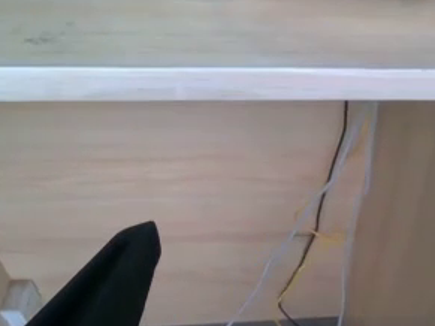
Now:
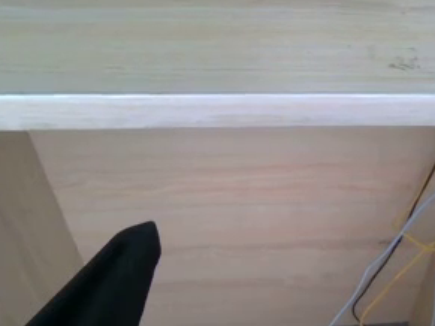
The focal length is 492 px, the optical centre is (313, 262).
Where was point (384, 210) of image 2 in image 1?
[292, 202]
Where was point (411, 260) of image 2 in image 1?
[330, 254]
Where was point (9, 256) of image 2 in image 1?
out of view
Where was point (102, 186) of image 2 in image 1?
out of view
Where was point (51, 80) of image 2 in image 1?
out of view
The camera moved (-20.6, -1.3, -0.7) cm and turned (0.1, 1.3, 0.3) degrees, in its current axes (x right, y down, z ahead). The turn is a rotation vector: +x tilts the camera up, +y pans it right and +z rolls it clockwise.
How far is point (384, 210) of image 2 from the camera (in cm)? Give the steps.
Match in image 1: (292, 202)
Lens distortion: small
Corrected for the turn = (292, 202) rotated by (-0.1, -1.3, -0.3) degrees = (280, 203)
Disparity in x = 280 − 384 = -104 px
Pixels from centre = 280 − 313 = -33 px
Depth = (focal length × move right − pixels from centre × move ahead) / disparity = (492 × (-20.6) − (-33) × (-0.7)) / (-104) = (-10135.2 − 23.1) / (-104) = -10158.3 / (-104) = 97.7 cm
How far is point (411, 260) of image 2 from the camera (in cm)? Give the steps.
Match in image 1: (330, 254)
Lens distortion: small
Corrected for the turn = (330, 254) rotated by (-0.1, -1.3, -0.3) degrees = (319, 255)
Disparity in x = 319 − 411 = -92 px
Pixels from centre = 319 − 313 = 6 px
Depth = (focal length × move right − pixels from centre × move ahead) / disparity = (492 × (-20.6) − 6 × (-0.7)) / (-92) = (-10135.2 − (-4.2)) / (-92) = -10131 / (-92) = 110.1 cm
